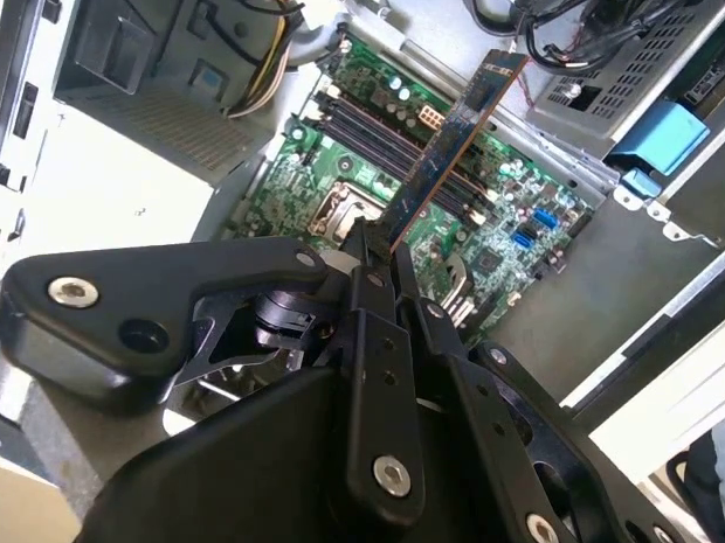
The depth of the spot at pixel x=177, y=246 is 4 inches.
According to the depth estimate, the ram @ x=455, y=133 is 6 inches from the camera.
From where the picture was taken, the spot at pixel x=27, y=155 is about 9 inches away.
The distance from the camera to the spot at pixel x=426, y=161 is 6 inches.
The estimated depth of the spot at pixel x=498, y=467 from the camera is 3 inches.
